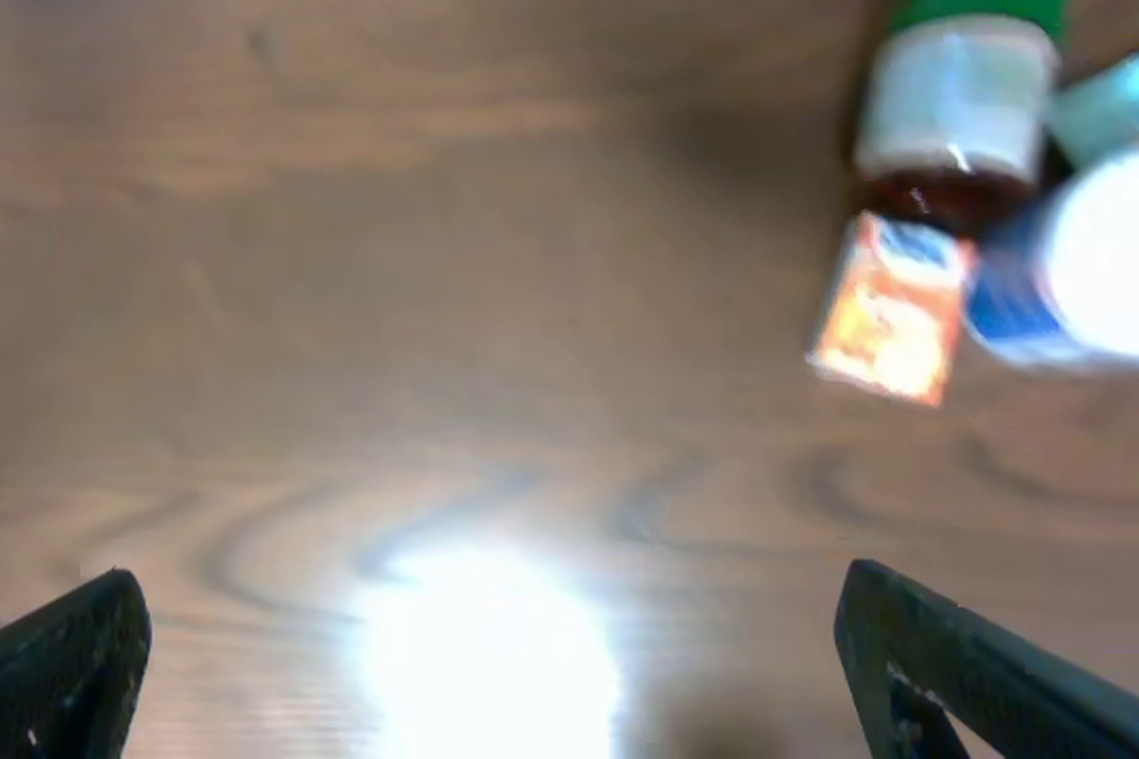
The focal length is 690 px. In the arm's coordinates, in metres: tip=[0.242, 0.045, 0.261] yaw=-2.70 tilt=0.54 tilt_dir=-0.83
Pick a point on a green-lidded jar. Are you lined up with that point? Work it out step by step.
Green-lidded jar: pixel (964, 62)
Going straight down, the gripper lands at: (572, 488)
Error right in the picture ≈ 0.163 m
Error up in the picture ≈ 0.179 m
Picture right, in the arm's axes = (cos(yaw), sin(yaw)) = (cos(-2.70), sin(-2.70)) = (-0.904, -0.427)
Picture up, in the arm's axes = (-sin(yaw), cos(yaw)) = (0.427, -0.904)
Move = error right × picture right + error up × picture up = 0.163 × (-0.904, -0.427) + 0.179 × (0.427, -0.904) = (-0.071, -0.231) m
New position = tip + move = (0.242, 0.045) + (-0.071, -0.231) = (0.171, -0.186) m
Distance to move = √((-0.071)² + (-0.231)²) = 0.242 m
Lined up (within 0.02 m)? 0.242 ≥ 0.02, so no
